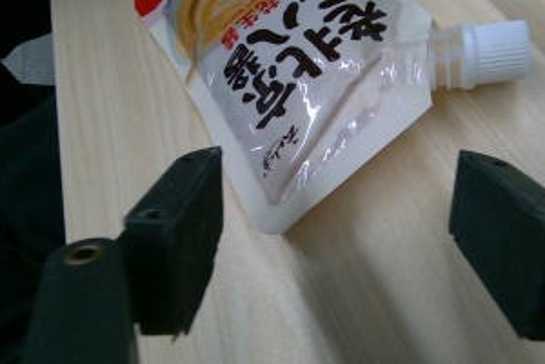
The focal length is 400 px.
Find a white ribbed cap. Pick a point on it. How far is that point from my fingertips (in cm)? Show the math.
Where the fingertips would meet: pixel (330, 176), depth ≈ 11.2 cm
White ribbed cap: pixel (496, 42), depth ≈ 11.9 cm
Ahead = object depth - fingertip depth = 11.9 - 11.2 = 0.7 cm
Right of the fingertips ≈ 5.1 cm
Down from the fingertips ≈ -4.0 cm
Total distance = √(ahead² + right² + down²) = √(0.7² + 5.1² + (-4.0)²) = 6.5 cm
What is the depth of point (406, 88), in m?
0.125
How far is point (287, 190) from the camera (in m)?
0.134
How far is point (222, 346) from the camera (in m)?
0.119
